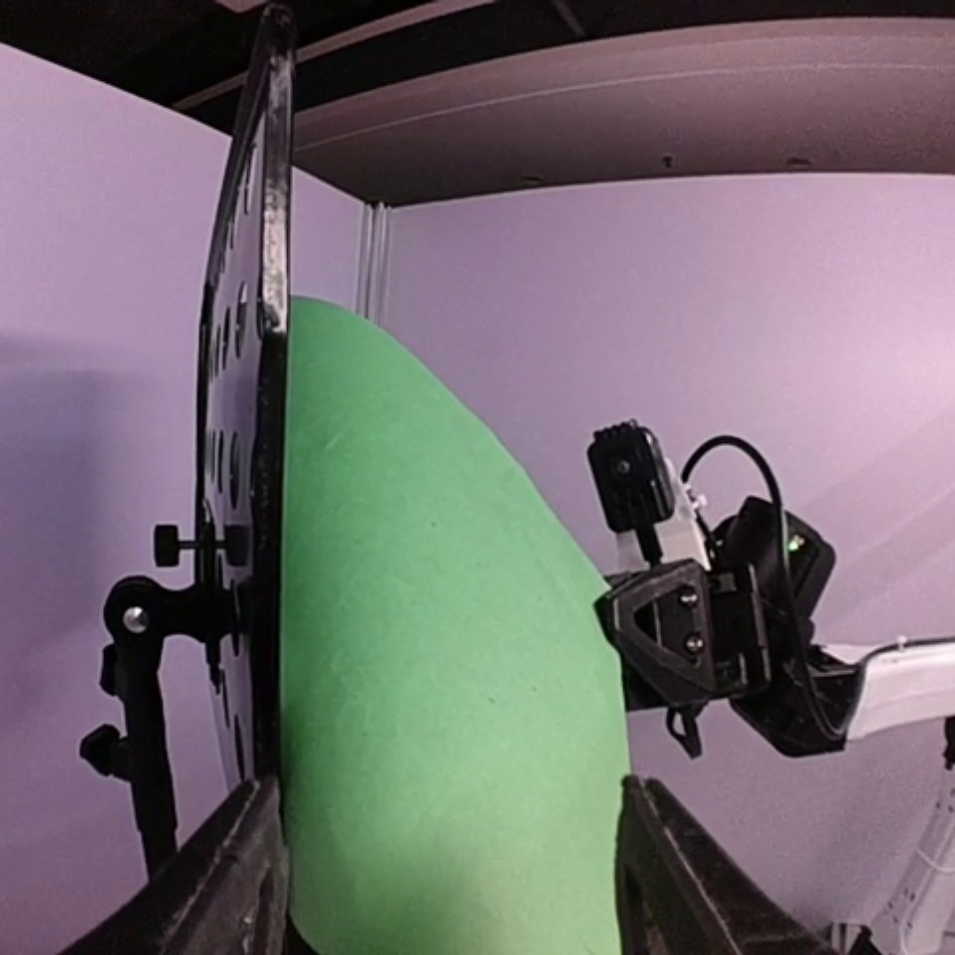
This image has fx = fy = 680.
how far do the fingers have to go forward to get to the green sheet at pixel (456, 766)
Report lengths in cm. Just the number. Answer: 3
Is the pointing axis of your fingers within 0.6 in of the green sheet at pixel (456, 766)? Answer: no
